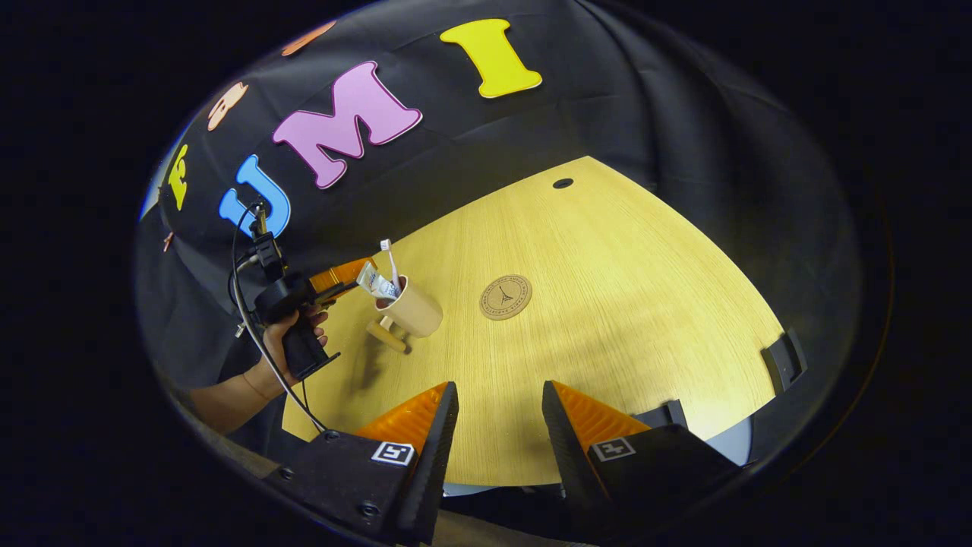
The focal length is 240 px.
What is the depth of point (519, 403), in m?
0.233
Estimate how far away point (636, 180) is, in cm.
56.6
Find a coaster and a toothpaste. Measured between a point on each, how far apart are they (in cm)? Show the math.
Coaster: at (504, 298), depth: about 36.5 cm
Toothpaste: at (376, 286), depth: about 32.3 cm
Offset in the image plane: about 18.6 cm
Depth offset = 36.5 - 32.3 = 4.2 cm
Distance = sqrt(offset in the image plane^2 + depth offset^2) = sqrt(18.6^2 + 4.2^2) = 19.1 cm
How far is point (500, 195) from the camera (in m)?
0.653
